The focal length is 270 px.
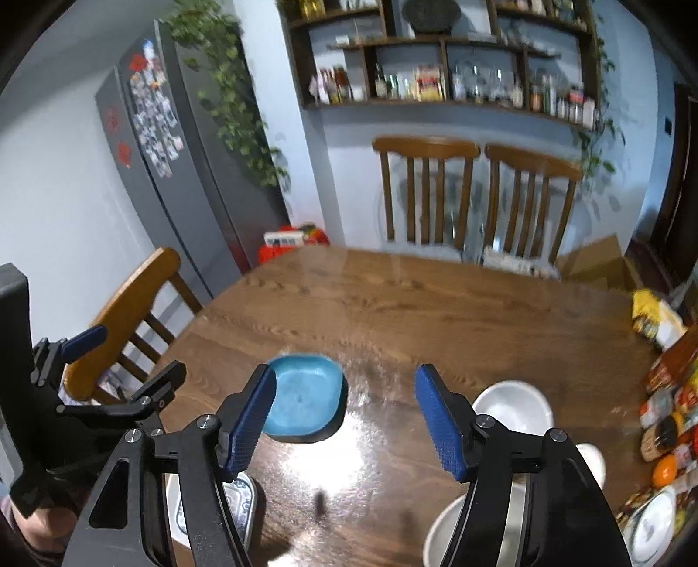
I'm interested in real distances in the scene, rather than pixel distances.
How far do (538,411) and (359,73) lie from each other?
1.36m

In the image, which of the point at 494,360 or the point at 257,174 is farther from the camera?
the point at 257,174

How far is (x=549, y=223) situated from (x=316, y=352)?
128.8 cm

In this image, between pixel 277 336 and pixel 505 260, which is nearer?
pixel 277 336

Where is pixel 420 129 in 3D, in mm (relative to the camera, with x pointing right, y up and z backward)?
(341, 772, -1023)

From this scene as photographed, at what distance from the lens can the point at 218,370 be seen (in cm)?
43.6

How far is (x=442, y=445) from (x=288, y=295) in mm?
493

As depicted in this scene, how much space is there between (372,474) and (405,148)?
107.4 centimetres

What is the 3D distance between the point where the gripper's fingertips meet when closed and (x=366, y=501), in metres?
0.25

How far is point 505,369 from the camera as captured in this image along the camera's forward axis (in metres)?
0.35

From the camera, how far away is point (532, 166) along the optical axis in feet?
2.54

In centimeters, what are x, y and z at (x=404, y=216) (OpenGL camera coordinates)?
(29.4, 41.4, -128.9)

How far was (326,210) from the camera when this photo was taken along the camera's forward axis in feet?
4.67

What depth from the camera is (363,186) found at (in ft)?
4.47

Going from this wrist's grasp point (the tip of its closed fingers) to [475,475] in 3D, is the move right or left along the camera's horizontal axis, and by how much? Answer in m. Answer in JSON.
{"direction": "right", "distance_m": 0.037}

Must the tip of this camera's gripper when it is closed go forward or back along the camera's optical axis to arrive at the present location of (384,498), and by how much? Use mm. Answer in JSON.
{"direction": "forward", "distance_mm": 132}

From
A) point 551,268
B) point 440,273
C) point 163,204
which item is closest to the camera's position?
point 440,273

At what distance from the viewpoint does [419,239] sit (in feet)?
4.03

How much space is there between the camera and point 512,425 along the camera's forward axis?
28.6 cm

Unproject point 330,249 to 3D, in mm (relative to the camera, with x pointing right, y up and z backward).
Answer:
(-37, 119, -645)

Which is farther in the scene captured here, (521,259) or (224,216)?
(224,216)

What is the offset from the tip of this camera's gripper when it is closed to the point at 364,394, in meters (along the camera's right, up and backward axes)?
(0.025, -0.103, -0.243)

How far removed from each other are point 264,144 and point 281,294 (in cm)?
102.6

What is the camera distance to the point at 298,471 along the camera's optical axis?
0.30m

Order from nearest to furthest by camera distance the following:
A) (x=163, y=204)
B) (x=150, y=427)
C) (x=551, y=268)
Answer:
(x=150, y=427)
(x=551, y=268)
(x=163, y=204)

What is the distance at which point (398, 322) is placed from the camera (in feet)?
1.50

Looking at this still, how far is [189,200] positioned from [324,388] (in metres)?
1.12
